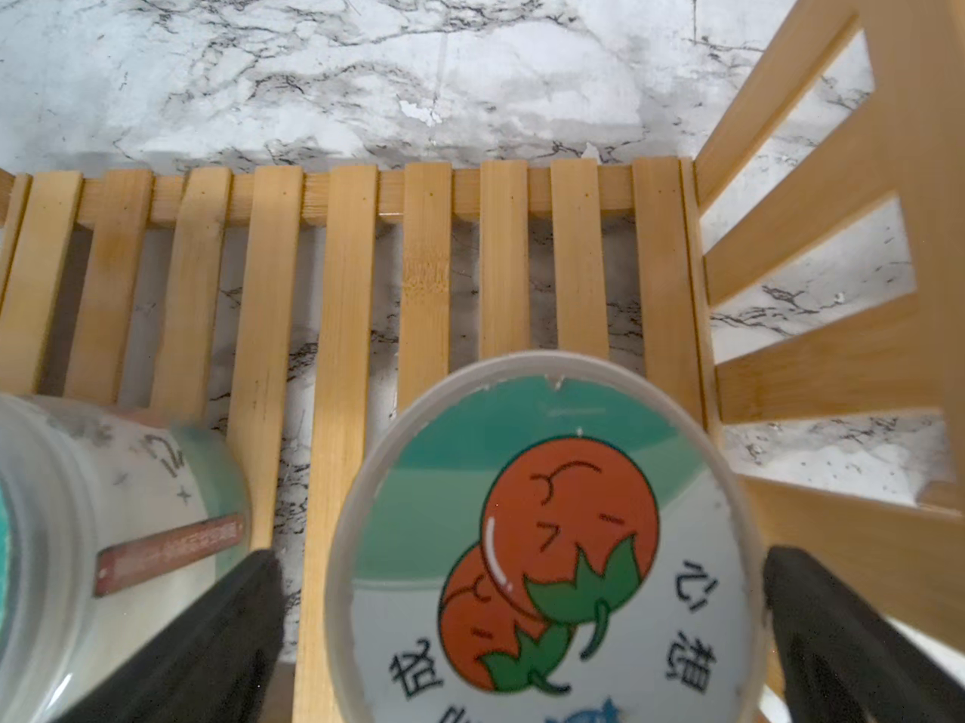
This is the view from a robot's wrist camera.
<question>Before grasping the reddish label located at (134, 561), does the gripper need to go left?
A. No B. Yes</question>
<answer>B. Yes</answer>
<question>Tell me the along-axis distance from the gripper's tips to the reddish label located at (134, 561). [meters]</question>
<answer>0.019 meters</answer>
